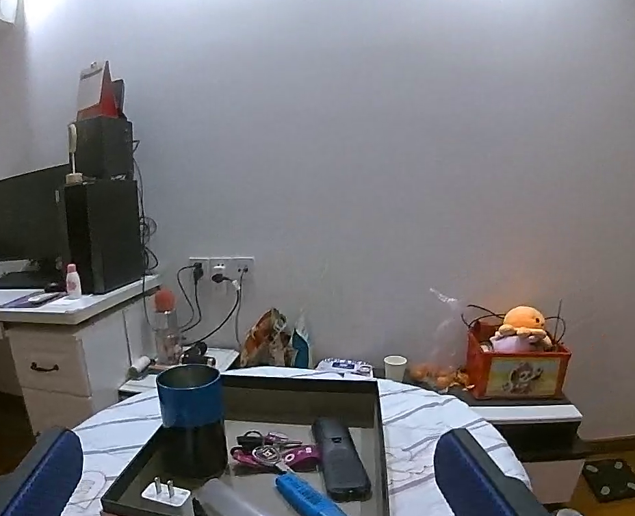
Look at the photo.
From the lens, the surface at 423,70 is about 1.31 meters away.
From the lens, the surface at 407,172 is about 1.36 meters away.
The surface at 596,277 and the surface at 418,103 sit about 0.90 meters from each other.
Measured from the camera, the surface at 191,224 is 1.46 meters away.
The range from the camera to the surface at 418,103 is 1.33 meters.
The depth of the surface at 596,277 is 1.33 meters.
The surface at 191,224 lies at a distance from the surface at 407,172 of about 0.77 meters.
